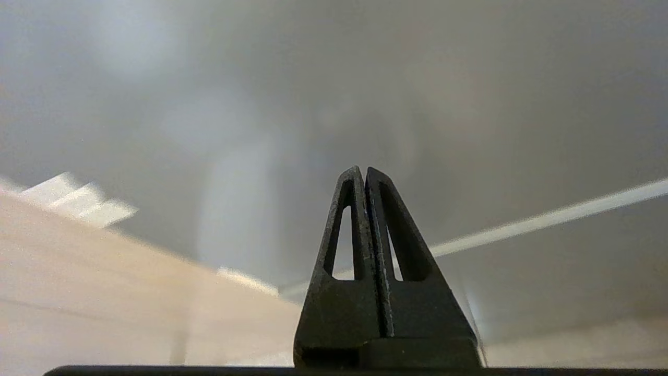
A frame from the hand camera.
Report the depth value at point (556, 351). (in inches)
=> Around 34.5 inches.
